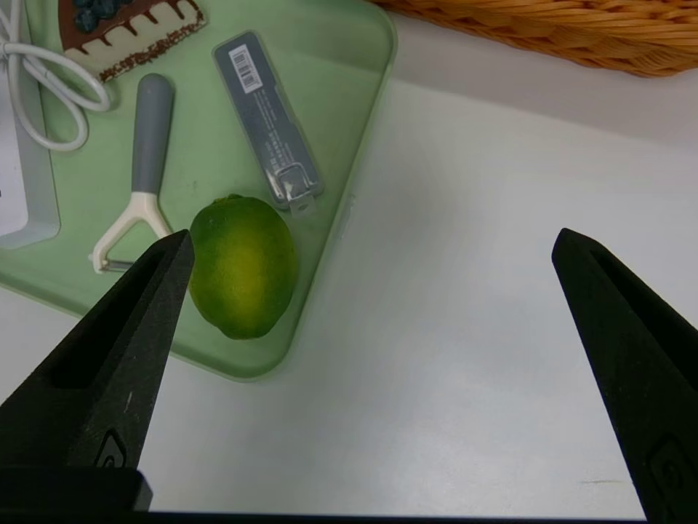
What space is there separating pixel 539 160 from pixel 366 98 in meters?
0.121

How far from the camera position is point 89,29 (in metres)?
0.304

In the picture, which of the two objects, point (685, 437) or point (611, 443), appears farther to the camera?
point (611, 443)

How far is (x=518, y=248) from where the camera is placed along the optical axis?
302 millimetres

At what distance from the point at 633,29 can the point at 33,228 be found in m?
0.374

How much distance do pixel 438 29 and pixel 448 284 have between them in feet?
0.577

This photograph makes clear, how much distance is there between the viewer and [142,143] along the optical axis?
0.320 m

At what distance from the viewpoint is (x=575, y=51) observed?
297 millimetres

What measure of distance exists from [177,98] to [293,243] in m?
0.150

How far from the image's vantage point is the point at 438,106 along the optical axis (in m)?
0.320

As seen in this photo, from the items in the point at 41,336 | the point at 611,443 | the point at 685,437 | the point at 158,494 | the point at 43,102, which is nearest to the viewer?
the point at 685,437

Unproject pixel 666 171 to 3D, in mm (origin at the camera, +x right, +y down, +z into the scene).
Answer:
(196, -56, 298)

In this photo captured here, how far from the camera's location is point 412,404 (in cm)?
29.7

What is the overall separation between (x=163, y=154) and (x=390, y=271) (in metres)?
0.179

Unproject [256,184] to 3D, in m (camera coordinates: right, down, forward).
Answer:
(-0.065, -0.054, 0.325)

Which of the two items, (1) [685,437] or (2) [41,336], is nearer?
(1) [685,437]

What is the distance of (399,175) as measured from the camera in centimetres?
31.6

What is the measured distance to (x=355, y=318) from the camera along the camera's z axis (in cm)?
30.8

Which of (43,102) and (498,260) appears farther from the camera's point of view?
(43,102)

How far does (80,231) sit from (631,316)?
0.353 metres

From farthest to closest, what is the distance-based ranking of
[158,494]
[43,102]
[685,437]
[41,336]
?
[43,102] > [41,336] > [158,494] > [685,437]

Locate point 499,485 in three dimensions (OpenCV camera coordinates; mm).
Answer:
(90, 135, 285)

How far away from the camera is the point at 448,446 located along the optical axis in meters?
0.291
